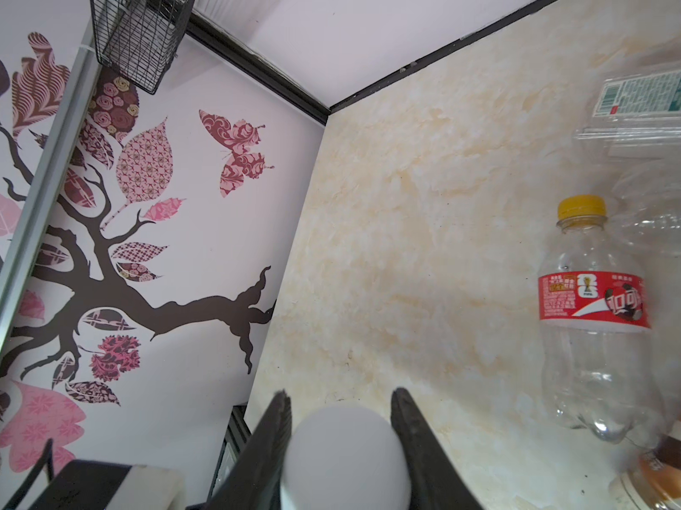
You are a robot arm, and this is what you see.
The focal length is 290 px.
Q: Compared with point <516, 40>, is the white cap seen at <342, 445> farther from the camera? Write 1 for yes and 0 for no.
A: 0
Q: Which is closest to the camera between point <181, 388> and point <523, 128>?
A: point <523, 128>
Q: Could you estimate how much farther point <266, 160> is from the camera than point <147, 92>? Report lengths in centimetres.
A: 15.1 cm
